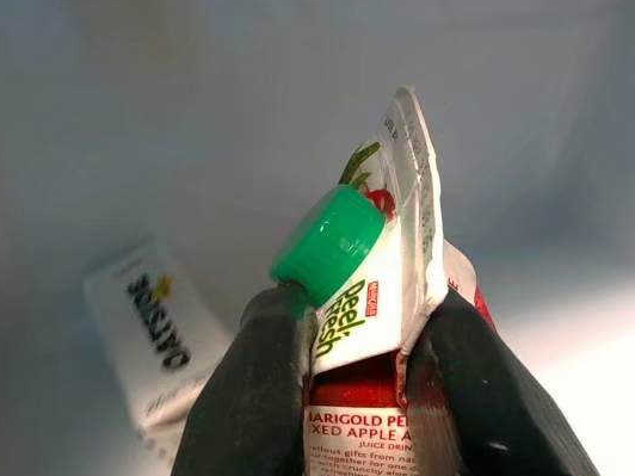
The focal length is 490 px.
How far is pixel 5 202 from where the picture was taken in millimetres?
199

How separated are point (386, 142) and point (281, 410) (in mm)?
63

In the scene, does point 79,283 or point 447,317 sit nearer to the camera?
point 447,317

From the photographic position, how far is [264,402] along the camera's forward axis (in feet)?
0.199

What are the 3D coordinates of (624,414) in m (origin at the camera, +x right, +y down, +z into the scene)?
(0.144, 0.083, 0.223)

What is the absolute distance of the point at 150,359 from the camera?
194 millimetres

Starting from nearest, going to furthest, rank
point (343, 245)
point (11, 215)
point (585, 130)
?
point (343, 245) → point (11, 215) → point (585, 130)

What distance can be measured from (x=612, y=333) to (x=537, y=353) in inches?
1.89

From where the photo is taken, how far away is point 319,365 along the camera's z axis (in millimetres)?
79

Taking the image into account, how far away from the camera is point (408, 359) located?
0.251 feet

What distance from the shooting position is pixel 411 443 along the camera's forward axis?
0.079 m

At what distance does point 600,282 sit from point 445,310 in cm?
26.3

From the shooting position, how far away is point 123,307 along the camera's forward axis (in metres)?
0.217

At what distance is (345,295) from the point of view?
3.43 inches

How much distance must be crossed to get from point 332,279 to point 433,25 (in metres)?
0.181

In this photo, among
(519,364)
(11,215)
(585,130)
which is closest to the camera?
(519,364)

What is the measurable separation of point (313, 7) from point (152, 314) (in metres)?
0.149

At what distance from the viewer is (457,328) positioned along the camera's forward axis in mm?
68

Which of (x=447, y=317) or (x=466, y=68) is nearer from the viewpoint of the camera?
(x=447, y=317)

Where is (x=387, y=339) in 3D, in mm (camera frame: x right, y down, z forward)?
(11, 16, 76)

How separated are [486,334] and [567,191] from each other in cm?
27.3

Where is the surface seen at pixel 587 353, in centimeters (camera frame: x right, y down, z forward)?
(14.2, 6.1, 25.1)

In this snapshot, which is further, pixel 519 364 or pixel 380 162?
pixel 380 162
